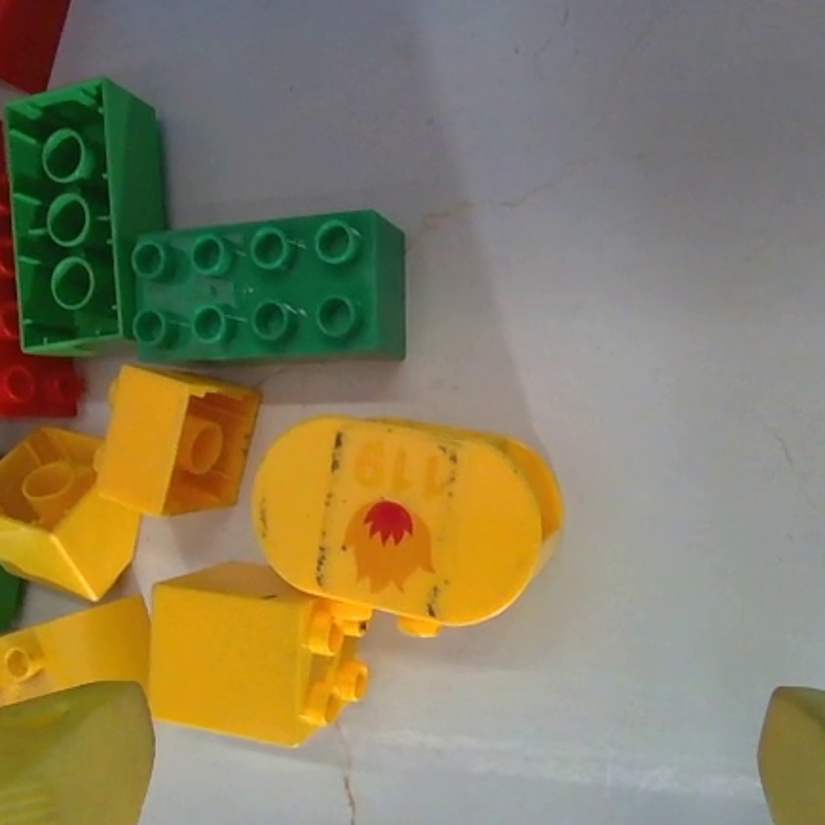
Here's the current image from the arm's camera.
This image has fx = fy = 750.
[request] In this photo, which way should my eyes move to go from the green brick at (86, 184) to the yellow brick at (255, 662), right or left?
[reply] right
[request] If paper is unrolled rightward across the image from beyond both, which of the yellow brick at (255, 662) or the green brick at (86, 184) vanishes under it first?
[reply] the green brick
